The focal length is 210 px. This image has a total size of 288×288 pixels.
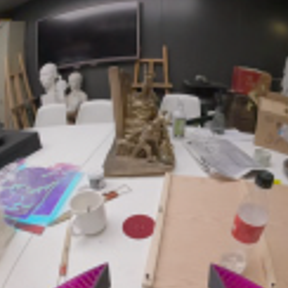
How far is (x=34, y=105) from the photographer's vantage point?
2.716 metres

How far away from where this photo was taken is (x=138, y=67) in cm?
251.7

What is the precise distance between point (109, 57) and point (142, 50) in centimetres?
41.7

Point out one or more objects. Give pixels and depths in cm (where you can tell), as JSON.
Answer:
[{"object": "box", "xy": [274, 126], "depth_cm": 94.8}, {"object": "pale cup", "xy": [90, 211], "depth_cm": 44.0}, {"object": "red label", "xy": [248, 225], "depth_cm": 27.7}, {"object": "wooden model structure", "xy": [140, 128], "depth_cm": 83.9}, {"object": "tan cardboard sheet", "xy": [227, 234]}, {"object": "colourful sheet", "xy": [39, 192], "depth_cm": 60.7}]

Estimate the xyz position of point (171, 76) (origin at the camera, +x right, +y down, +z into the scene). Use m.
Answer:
(0.323, -0.872, 2.523)

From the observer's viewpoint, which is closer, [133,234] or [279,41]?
[133,234]

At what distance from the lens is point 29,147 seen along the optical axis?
977mm

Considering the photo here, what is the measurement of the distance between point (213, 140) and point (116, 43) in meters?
1.978

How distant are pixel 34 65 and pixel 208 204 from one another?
309.3 cm

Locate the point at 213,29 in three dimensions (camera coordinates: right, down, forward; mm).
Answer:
(831, -1550, 2260)

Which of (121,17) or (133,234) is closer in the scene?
(133,234)

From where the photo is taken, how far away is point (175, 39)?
7.758ft

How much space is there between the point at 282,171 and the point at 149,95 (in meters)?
0.701

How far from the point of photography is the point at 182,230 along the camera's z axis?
487 mm

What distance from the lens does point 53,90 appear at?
246.0cm

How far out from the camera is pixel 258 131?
3.336ft

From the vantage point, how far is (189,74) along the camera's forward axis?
2.486 metres

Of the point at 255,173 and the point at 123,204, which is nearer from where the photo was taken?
the point at 123,204
